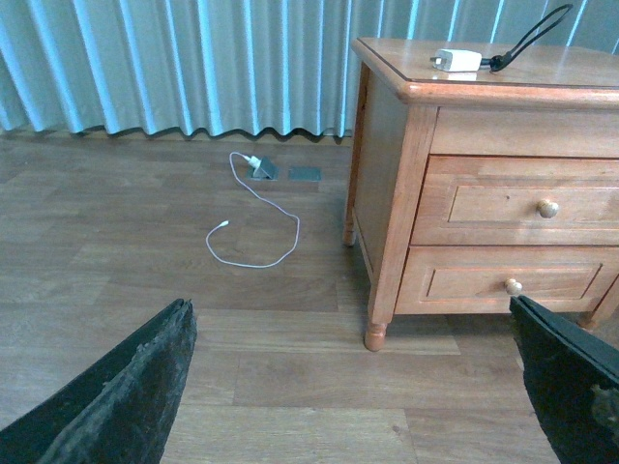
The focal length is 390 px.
### Next, the distance between the charger at x=456, y=61 and the spot at pixel x=469, y=150. I need it in cm.
11.6 centimeters.

### Tell me how far it is between the spot at pixel x=274, y=49 and the spot at pixel x=454, y=211. I need it in cm.
129.3 centimeters.

### depth from camera for the charger at x=456, y=61
I need it in cm.
49.9 centimeters.

### How much more distant from the viewpoint is the spot at pixel x=274, y=49 than the spot at pixel x=469, y=150? I need it in cm.
105.9 centimeters.

